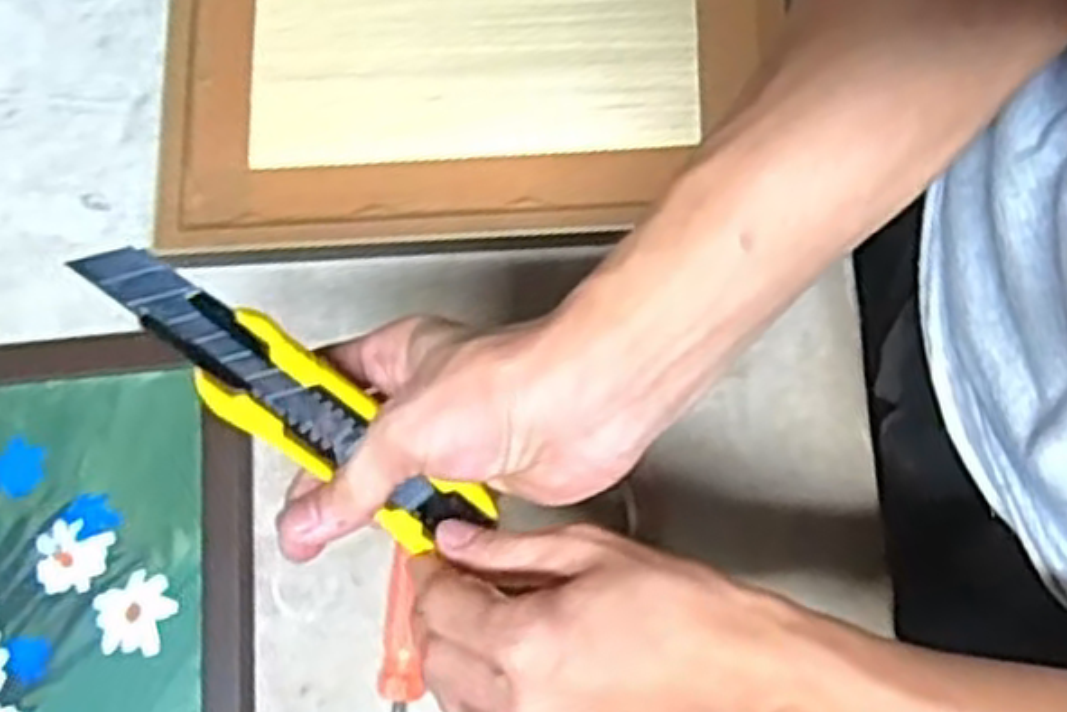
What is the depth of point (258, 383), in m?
0.386
